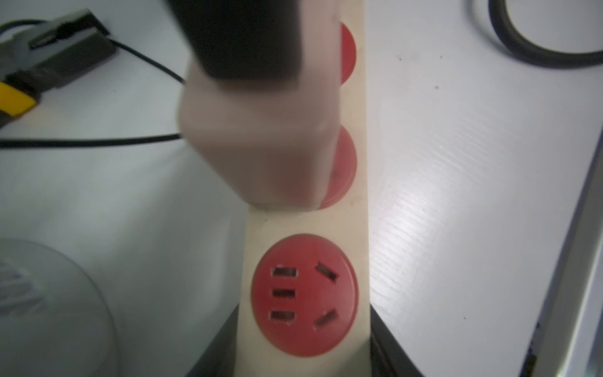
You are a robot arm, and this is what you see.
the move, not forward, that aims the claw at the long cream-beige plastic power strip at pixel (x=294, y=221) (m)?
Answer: 0.003 metres left / 0.043 metres up
